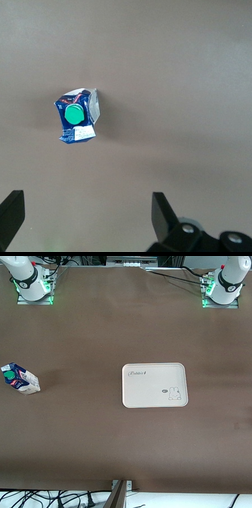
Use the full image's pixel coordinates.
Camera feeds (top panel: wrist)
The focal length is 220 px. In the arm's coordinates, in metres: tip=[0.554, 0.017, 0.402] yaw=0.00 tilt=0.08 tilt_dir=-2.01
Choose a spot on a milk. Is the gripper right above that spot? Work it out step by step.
Milk: at (77, 119)
Where the gripper would land: (103, 113)
Offset right in the image ≈ -0.039 m
Offset up in the image ≈ 0.021 m (as if seen from straight overhead; perspective puts the point's pixel below the landing spot)
Image right, in the arm's axes = (cos(yaw), sin(yaw)) = (cos(0.00), sin(0.00)) = (1.000, 0.000)
Image up, in the arm's axes = (-sin(yaw), cos(yaw)) = (0.000, 1.000)
Move = offset right × image right + offset up × image up = -0.039 × (1.000, 0.000) + 0.021 × (0.000, 1.000) = (-0.039, 0.021) m
New position = tip + move = (0.554, 0.017) + (-0.039, 0.021) = (0.515, 0.038) m
Length of the move = √((-0.039)² + 0.021²) = 0.044 m
Lined up (within 0.02 m)? 0.044 ≥ 0.02, so no
